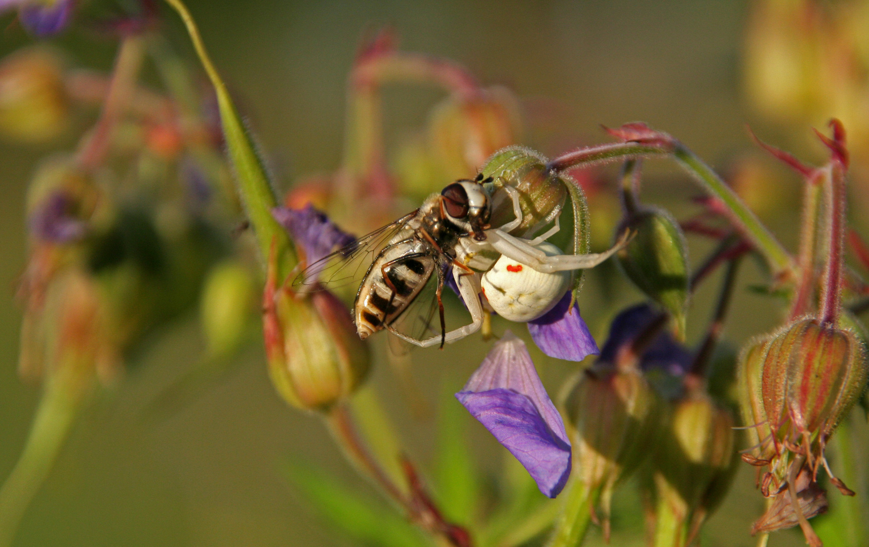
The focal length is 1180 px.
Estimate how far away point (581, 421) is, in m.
0.08
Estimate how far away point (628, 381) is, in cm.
8.3
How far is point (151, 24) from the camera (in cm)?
11.1
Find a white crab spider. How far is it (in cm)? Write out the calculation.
Position in the image: (512, 253)
Opposite edges: (388, 329), (627, 236)
Apparent size = √((627 − 388)² + (329 − 236)²) = 256 px
Physical size ≈ 1.7 cm
Distance = focal length × physical size / apparent size = 1180 × 1.7 / 256 = 7.8 cm
